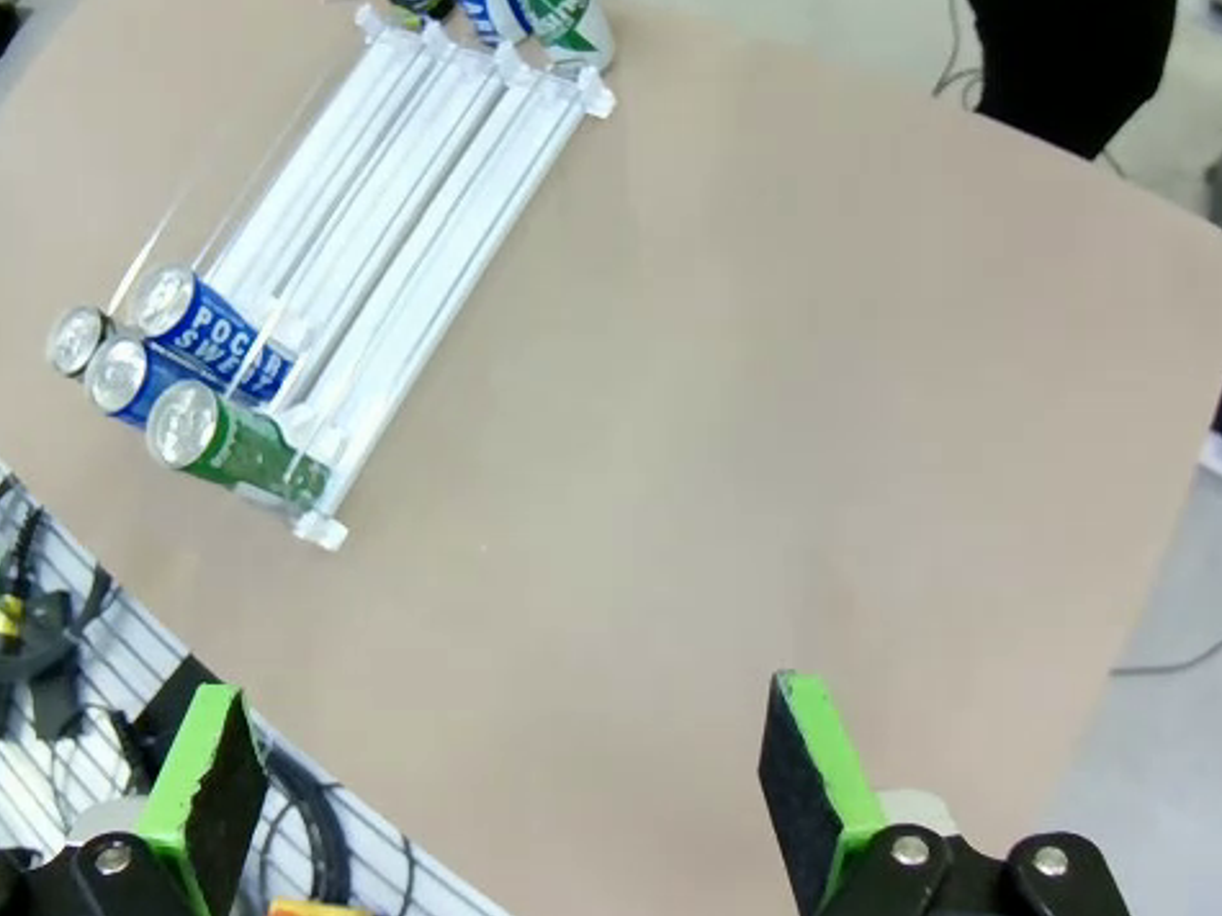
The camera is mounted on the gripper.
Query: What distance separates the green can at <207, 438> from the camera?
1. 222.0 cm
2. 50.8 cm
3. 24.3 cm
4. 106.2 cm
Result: 2. 50.8 cm
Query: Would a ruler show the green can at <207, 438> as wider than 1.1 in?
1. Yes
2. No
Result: 1. Yes
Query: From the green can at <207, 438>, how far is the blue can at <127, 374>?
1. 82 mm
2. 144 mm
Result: 1. 82 mm
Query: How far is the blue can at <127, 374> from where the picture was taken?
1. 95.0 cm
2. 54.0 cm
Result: 2. 54.0 cm
